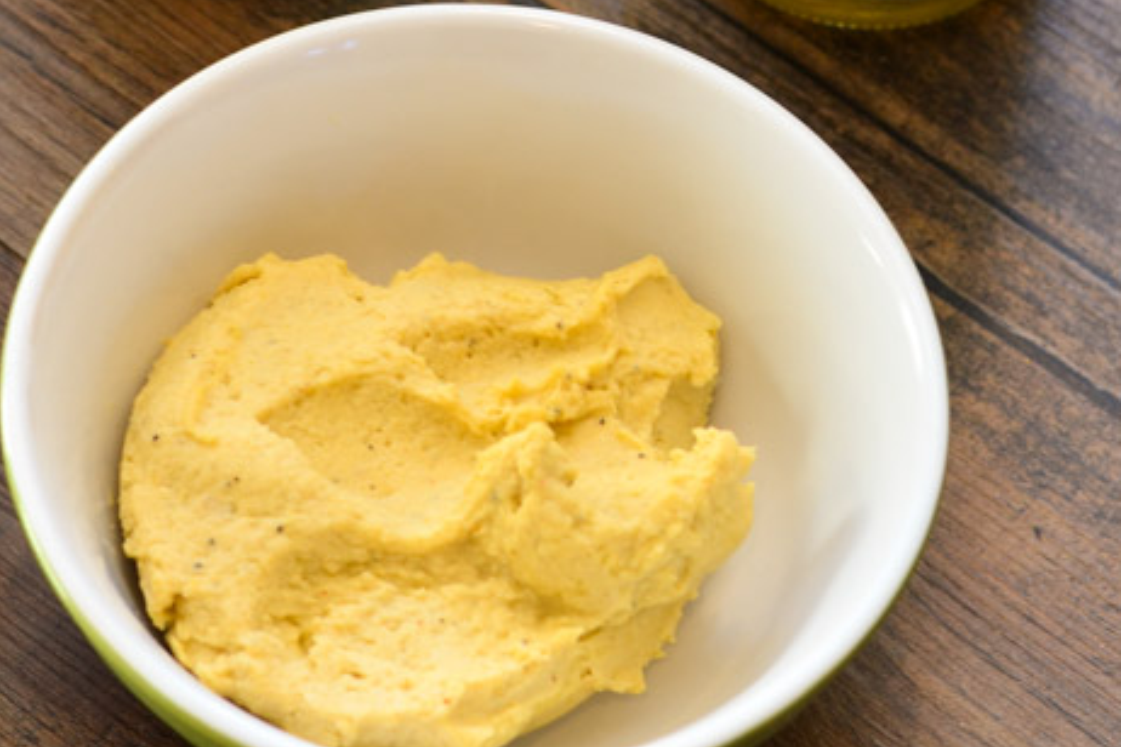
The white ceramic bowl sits 76 centimeters from the camera.
